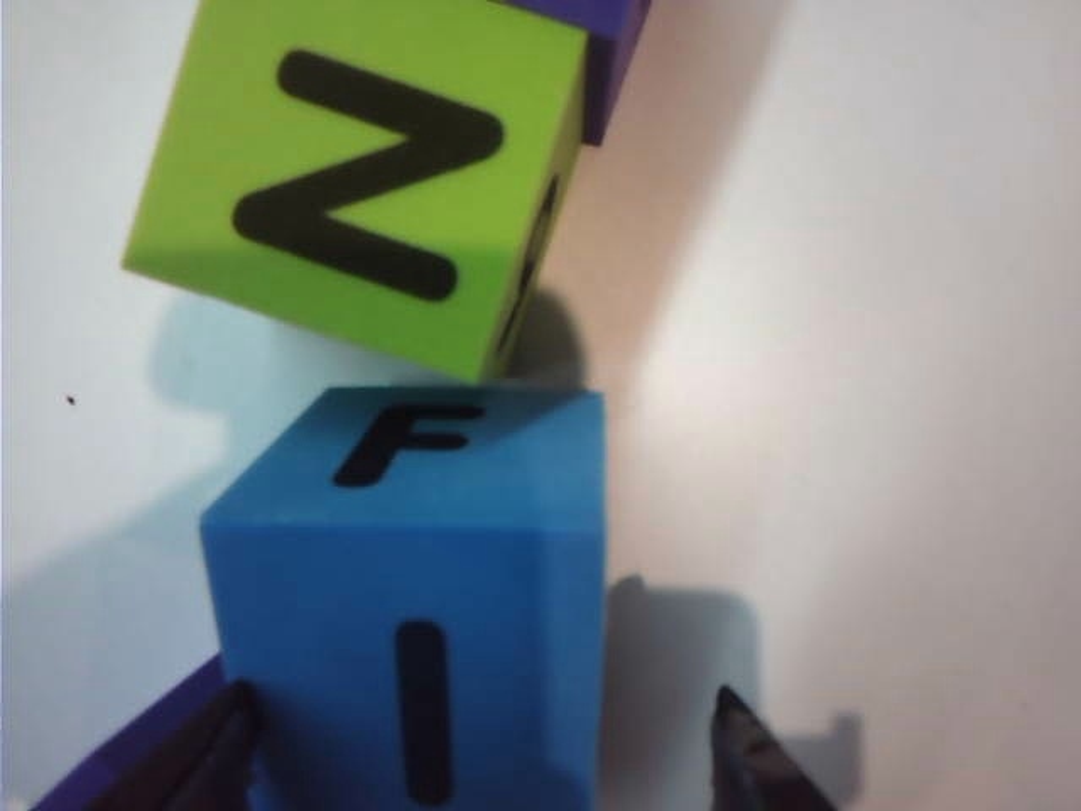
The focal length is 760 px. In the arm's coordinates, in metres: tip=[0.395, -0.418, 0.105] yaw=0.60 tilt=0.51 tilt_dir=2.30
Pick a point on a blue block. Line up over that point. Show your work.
Blue block: pixel (407, 553)
Where the gripper would land: (487, 694)
Error right in the picture ~ -0.011 m
Error up in the picture ~ 0.018 m
Picture right, in the arm's axes = (cos(yaw), sin(yaw)) = (cos(0.60), sin(0.60)) = (0.825, 0.565)
Picture up, in the arm's axes = (-sin(yaw), cos(yaw)) = (-0.565, 0.825)
Move = error right * picture right + error up * picture up = -0.011 * (0.825, 0.565) + 0.018 * (-0.565, 0.825) = (-0.019, 0.009) m
Target = tip + move = (0.395, -0.418) + (-0.019, 0.009) = (0.376, -0.409) m
Distance to move = sqrt((-0.019)**2 + 0.009**2) = 0.021 m
Lined up already (within 0.02 m)? 0.021 >= 0.02, so no
